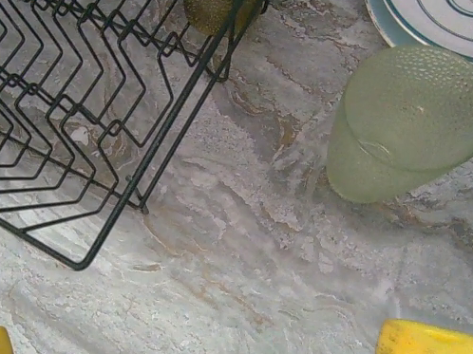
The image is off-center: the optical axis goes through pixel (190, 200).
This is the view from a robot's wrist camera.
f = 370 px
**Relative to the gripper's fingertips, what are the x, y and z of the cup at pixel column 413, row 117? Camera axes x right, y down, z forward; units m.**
(0.123, -0.082, 0.111)

